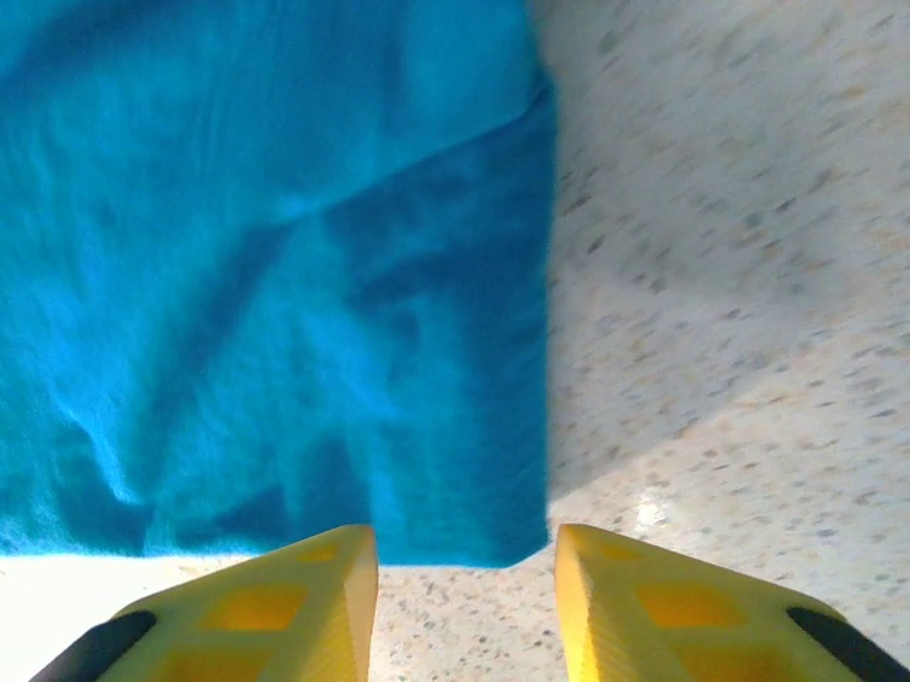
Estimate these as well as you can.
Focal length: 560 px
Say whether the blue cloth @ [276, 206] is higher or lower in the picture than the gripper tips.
higher
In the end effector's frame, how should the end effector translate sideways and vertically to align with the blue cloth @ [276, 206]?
1.6 inches left, 1.8 inches up
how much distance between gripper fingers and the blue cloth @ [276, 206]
3.2 inches
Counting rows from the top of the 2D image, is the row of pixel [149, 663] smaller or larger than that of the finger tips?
larger
